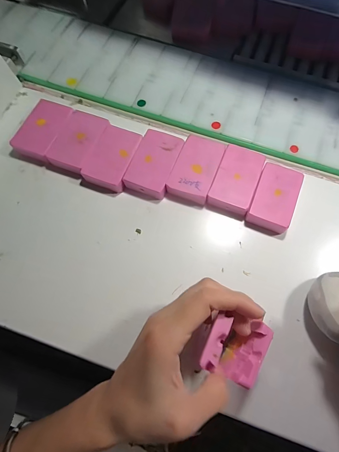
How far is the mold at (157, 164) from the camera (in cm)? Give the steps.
Opposite edges: (165, 132), (142, 194)
Actual size: about 7.2 cm
Size in the image = sqrt((165 - 142)^2 + (194 - 132)^2) = 66 px
Focal length: about 270 px
Distance from the camera = focal length * actual size / size in the image = 270 * 7.2 / 66 = 29.5 cm
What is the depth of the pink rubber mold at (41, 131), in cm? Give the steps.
Opposite edges: (54, 102), (25, 156)
Actual size: about 7.0 cm
Size in the image = sqrt((54 - 25)^2 + (156 - 102)^2) = 61 px
Distance from the camera = focal length * actual size / size in the image = 270 * 7.0 / 61 = 31.0 cm
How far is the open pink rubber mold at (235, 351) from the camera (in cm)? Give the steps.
Opposite edges: (204, 325), (267, 351)
Actual size: about 5.0 cm
Size in the image = sqrt((267 - 204)^2 + (351 - 325)^2) = 68 px
Distance from the camera = focal length * actual size / size in the image = 270 * 5.0 / 68 = 19.9 cm
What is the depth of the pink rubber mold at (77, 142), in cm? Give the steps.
Opposite edges: (91, 114), (59, 168)
Actual size: about 7.0 cm
Size in the image = sqrt((91 - 59)^2 + (168 - 114)^2) = 63 px
Distance from the camera = focal length * actual size / size in the image = 270 * 7.0 / 63 = 30.0 cm
